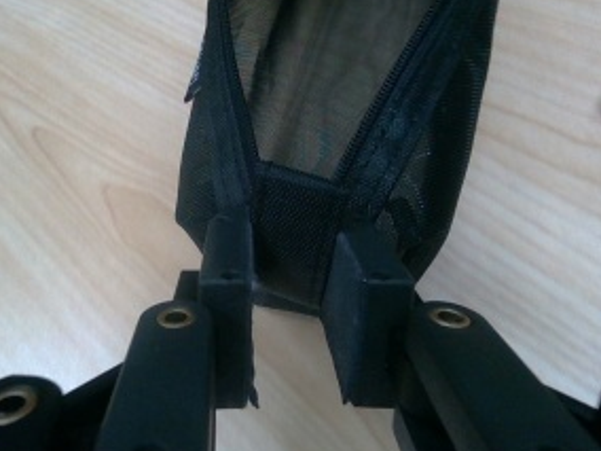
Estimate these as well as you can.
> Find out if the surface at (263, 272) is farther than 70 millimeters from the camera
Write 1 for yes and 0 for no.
1
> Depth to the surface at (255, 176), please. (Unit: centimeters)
9
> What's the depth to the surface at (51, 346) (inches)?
6
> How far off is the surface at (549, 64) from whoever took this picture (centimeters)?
21
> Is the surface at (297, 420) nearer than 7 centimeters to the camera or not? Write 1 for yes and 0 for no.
0
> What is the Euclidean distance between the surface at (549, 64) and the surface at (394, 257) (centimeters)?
17
